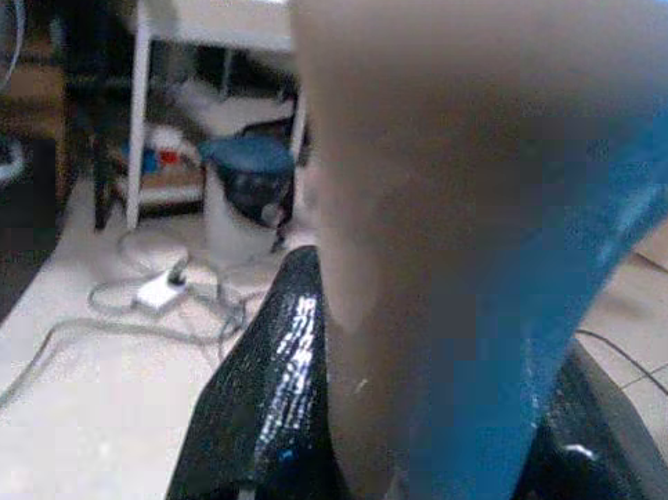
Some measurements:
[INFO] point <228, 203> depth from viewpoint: 131.0 centimetres
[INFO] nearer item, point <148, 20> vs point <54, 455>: Point <54, 455>
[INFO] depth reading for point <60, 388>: 98.7 centimetres
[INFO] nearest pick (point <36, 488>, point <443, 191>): Point <443, 191>
